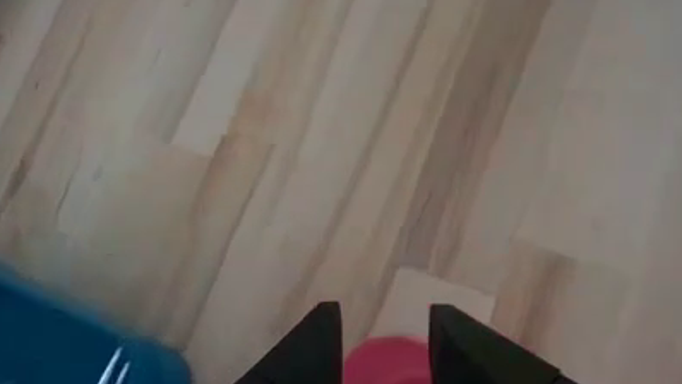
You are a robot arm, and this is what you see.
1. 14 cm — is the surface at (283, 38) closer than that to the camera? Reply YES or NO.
NO
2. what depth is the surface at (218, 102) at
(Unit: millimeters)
265 mm
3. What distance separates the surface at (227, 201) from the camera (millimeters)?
249 mm
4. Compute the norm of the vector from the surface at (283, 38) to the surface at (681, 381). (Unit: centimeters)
22.2 cm
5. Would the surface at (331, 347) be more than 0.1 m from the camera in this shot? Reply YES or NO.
NO
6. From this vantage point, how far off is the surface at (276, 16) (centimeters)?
27.5 cm
